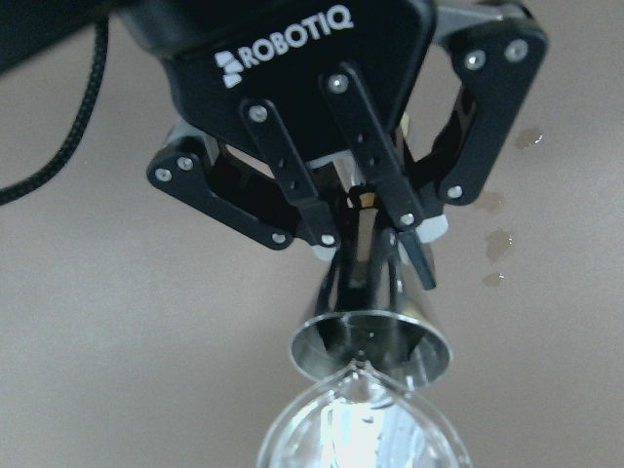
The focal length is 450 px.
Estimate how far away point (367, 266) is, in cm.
13.9
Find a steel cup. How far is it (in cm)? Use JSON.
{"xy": [370, 341], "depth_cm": 13.6}
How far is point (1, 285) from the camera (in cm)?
43.2
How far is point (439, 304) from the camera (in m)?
0.358
